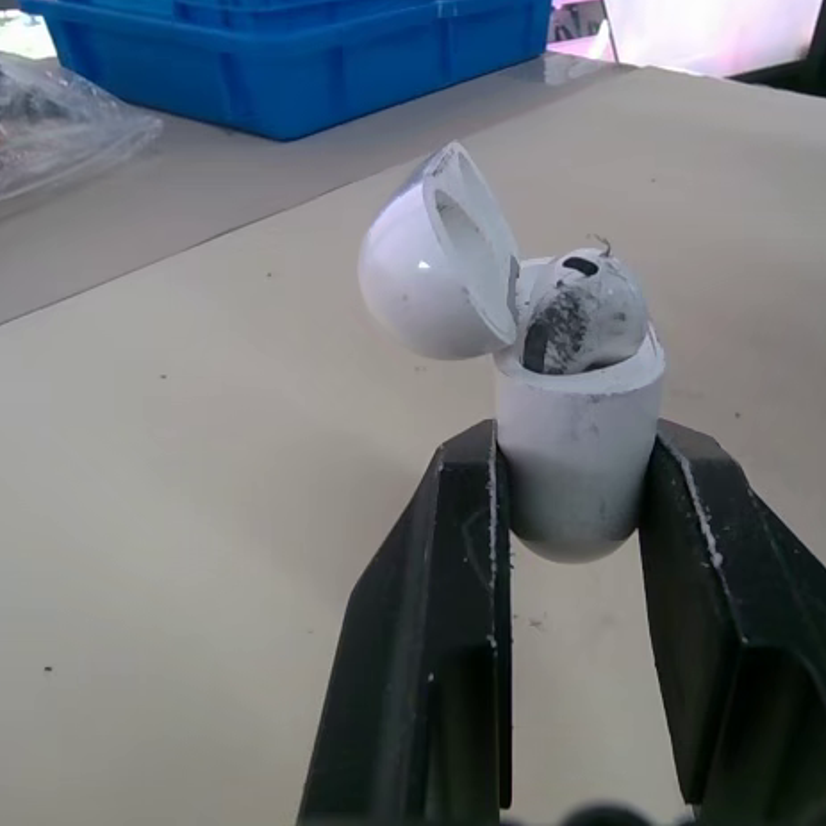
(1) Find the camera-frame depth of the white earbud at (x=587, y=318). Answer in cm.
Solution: around 7.8cm
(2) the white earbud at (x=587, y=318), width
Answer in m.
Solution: around 0.014m
